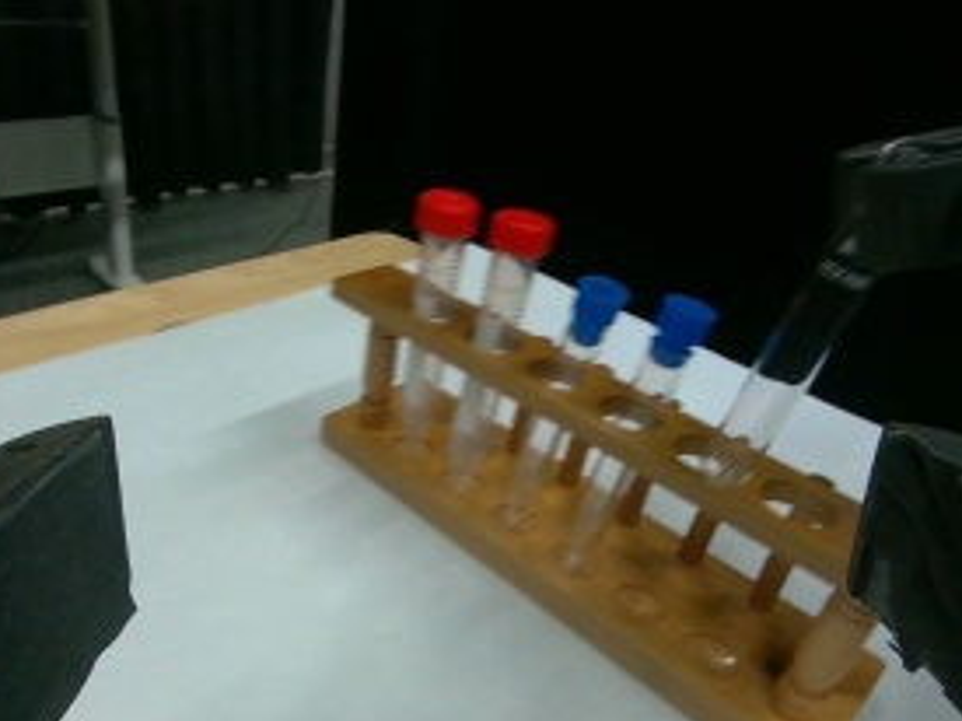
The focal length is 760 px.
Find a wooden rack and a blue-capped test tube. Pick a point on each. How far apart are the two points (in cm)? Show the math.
Wooden rack: at (764, 670), depth ≈ 26.4 cm
Blue-capped test tube: at (603, 295), depth ≈ 25.0 cm
Offset in the image plane ≈ 14.1 cm
Depth offset = 26.4 - 25.0 = 1.4 cm
Straight-line distance = √(offset in the image plane² + depth offset²) = √(14.1² + 1.4²) = 14.2 cm
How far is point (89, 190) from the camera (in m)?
2.102
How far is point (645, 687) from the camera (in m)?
0.269
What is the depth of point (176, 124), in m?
2.175
